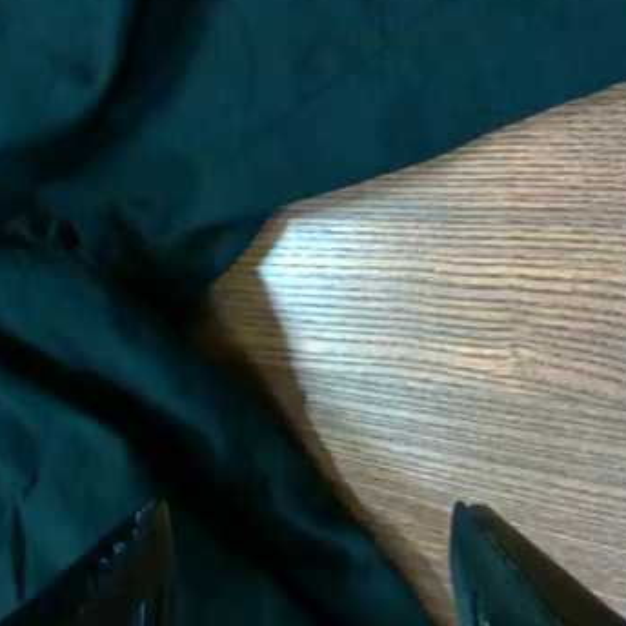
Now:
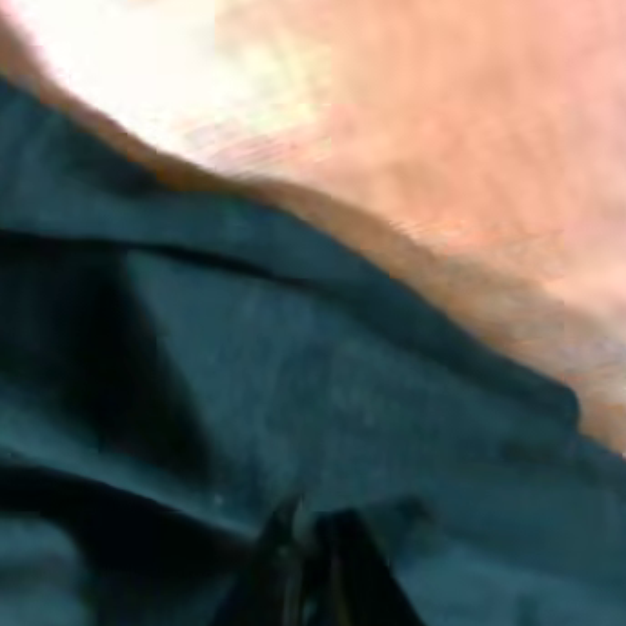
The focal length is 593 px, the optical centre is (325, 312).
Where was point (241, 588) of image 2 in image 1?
on the gripper
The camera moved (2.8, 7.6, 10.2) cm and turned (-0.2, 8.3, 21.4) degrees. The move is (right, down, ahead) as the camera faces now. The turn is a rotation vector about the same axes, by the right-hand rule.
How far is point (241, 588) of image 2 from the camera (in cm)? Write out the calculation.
Same point in image 1: it moves with the camera, so can't triangulate
Depth by eye: about 6.4 cm
